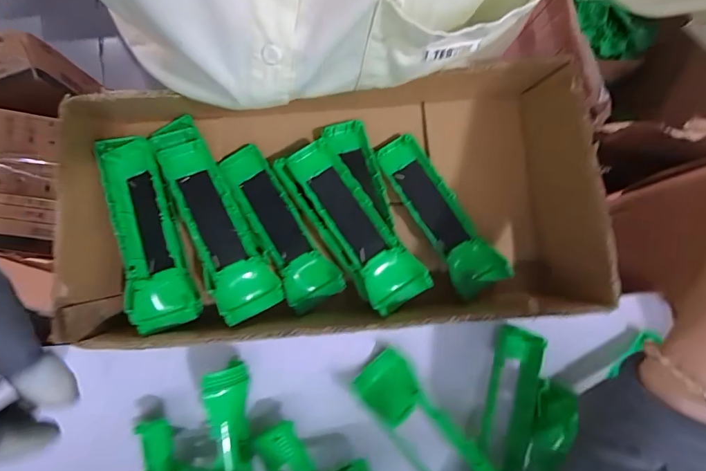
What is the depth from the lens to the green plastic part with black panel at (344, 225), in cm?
36.2
